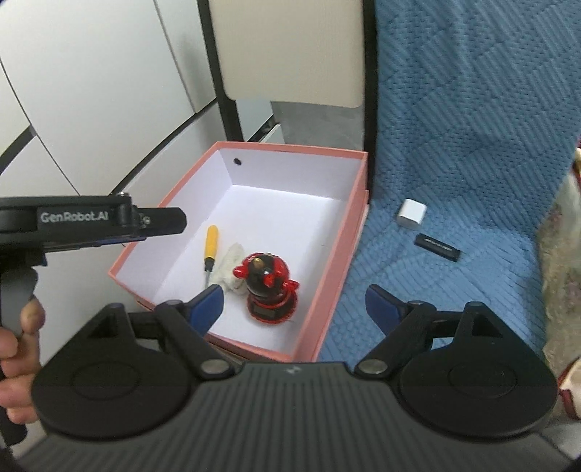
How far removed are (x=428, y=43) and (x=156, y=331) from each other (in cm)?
41.6

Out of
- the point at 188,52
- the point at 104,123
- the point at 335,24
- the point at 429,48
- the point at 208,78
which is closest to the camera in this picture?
the point at 429,48

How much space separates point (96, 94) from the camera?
0.373 meters

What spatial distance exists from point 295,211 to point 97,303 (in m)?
0.503

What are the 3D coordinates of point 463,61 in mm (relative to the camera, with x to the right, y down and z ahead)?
(234, -227, 264)

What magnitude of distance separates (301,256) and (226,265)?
0.414 feet

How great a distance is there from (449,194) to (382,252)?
0.166m

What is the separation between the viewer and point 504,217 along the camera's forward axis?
0.382 meters

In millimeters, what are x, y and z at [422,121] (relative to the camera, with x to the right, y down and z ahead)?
(198, -161, 357)

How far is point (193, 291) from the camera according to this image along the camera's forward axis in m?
0.437

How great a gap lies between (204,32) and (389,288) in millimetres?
589

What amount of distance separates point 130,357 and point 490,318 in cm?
10.8

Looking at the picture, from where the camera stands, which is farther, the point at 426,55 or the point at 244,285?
the point at 244,285

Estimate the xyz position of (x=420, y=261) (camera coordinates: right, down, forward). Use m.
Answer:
(0.207, 0.058, 0.404)

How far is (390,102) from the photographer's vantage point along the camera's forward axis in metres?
0.357

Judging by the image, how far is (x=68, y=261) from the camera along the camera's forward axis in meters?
0.402

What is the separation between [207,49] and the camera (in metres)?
0.449

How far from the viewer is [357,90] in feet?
1.256

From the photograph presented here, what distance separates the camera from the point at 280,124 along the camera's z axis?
101.5cm

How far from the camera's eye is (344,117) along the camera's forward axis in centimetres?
153.1

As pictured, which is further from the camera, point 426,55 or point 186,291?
point 186,291

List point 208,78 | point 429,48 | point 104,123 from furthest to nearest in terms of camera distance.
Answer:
point 208,78 > point 104,123 > point 429,48

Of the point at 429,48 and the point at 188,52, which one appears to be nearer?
the point at 429,48
